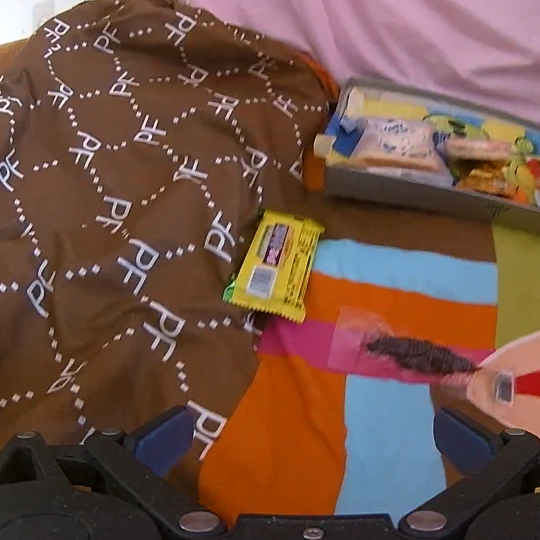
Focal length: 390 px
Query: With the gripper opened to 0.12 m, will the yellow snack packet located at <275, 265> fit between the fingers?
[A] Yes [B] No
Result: [A]
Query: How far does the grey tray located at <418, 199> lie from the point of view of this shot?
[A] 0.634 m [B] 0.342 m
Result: [B]
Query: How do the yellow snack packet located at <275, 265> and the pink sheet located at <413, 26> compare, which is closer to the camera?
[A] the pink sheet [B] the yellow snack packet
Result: [B]
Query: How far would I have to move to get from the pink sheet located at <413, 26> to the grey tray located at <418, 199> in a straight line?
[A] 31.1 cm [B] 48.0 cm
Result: [A]
